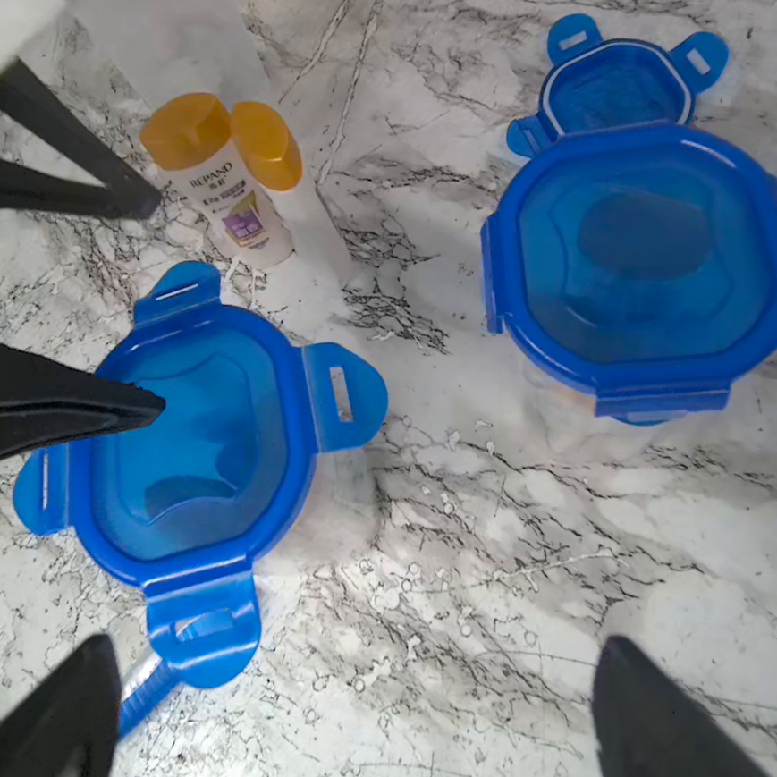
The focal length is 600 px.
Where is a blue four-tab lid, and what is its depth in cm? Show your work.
Position in the image: (645, 274)
Endpoints: (523, 168), (765, 358)
Size in pixels = √((765 − 523)² + (358 − 168)²) = 308 px
Real size ≈ 8.6 cm
Distance from the camera = focal length × real size / size in pixels = 600 × 8.6 / 308 = 16.8 cm
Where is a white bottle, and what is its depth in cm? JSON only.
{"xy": [186, 136], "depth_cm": 27.9}
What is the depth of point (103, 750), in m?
0.090
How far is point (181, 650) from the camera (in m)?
0.168
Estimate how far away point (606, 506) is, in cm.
28.9
